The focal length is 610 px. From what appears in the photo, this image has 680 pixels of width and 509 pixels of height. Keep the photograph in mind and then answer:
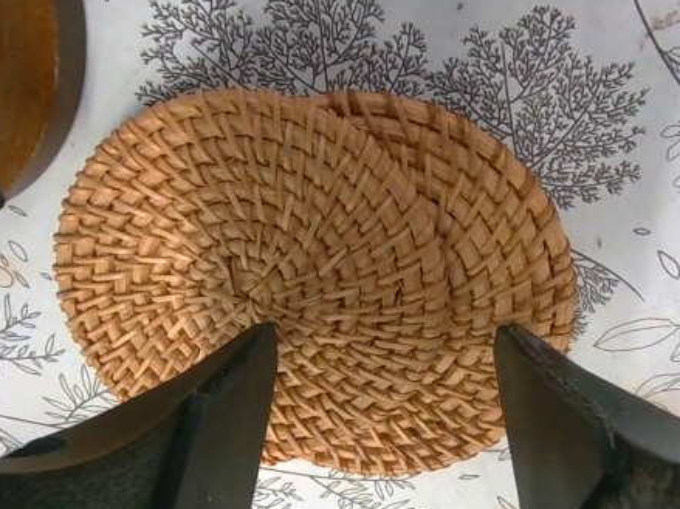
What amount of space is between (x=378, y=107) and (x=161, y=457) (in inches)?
3.54

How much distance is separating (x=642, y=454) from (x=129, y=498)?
0.188 feet

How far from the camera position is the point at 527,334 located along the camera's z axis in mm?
129

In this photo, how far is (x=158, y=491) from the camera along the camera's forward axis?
0.077 metres

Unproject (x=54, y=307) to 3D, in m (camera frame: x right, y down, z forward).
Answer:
(-0.082, 0.015, 0.180)

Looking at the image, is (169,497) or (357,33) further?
(357,33)

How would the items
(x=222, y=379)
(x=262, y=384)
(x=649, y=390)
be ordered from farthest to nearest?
1. (x=649, y=390)
2. (x=262, y=384)
3. (x=222, y=379)

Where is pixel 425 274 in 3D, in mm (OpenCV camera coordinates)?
(20, 5, 143)

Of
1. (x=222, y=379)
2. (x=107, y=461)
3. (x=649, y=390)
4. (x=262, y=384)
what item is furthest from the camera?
(x=649, y=390)

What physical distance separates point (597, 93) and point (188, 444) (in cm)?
11.2

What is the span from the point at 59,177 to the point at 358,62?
3.36 inches

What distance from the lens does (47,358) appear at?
0.187 metres

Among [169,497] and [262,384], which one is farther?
[262,384]

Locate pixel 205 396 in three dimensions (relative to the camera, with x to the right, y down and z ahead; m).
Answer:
(-0.021, 0.023, 0.097)

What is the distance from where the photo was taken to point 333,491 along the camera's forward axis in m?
0.184

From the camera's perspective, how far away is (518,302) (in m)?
0.148

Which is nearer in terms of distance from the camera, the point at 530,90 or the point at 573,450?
the point at 573,450

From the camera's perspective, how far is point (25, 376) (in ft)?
0.625

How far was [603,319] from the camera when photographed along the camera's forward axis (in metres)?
0.150

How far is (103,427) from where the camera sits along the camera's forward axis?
8.5 cm

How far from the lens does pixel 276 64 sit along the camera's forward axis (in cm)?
14.5

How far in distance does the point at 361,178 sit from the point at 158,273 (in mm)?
58

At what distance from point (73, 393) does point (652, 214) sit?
0.171m
